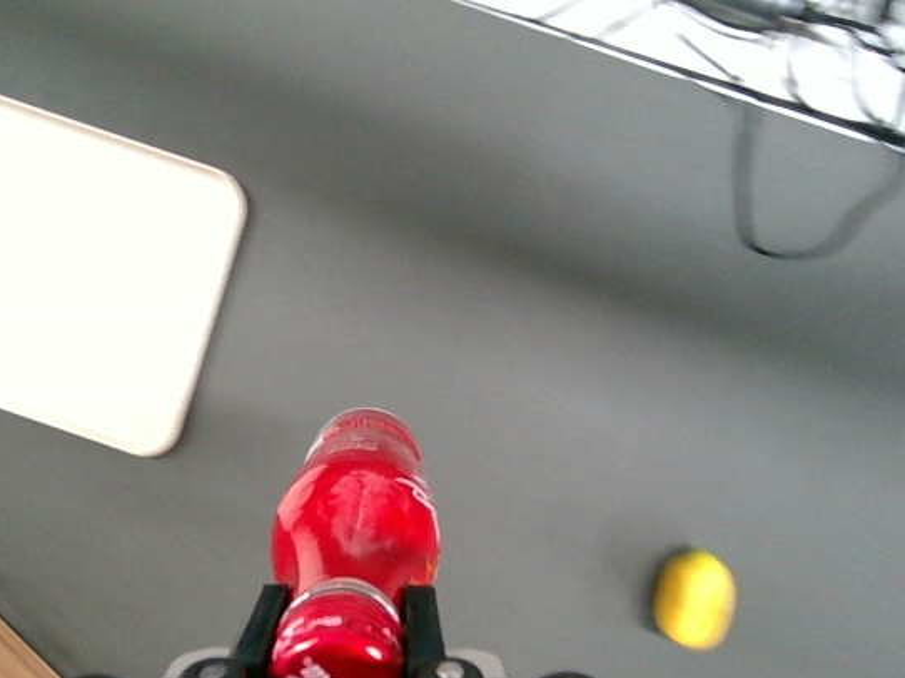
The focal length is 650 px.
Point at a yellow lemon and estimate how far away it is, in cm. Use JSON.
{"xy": [695, 598], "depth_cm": 56.3}
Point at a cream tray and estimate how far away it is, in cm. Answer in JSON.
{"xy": [20, 251], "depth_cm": 58.0}
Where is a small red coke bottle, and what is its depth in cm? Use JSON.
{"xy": [354, 525], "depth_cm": 16.4}
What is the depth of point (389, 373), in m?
0.59
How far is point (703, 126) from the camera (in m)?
0.56
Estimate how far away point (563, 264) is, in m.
0.58
